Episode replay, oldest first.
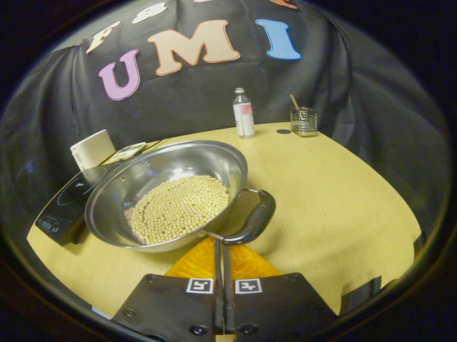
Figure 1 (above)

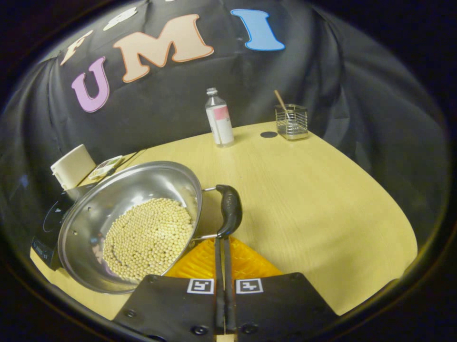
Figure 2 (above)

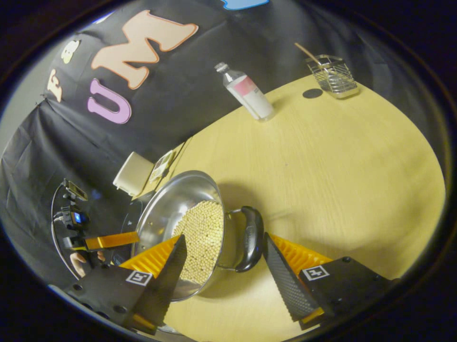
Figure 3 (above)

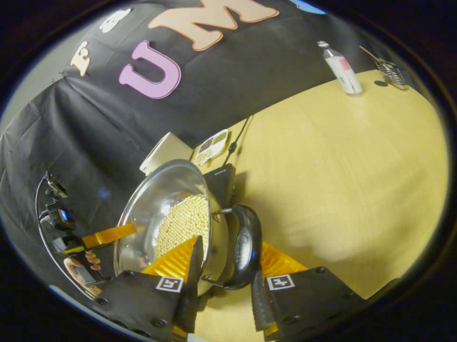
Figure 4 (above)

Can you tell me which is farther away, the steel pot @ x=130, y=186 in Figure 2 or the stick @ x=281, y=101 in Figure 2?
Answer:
The stick.
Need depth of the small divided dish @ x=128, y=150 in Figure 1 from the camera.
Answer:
58.9 centimetres.
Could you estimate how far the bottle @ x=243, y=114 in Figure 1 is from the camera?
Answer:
45.9 centimetres.
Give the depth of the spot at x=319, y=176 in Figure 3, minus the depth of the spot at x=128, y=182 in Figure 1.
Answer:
-8.2 centimetres.
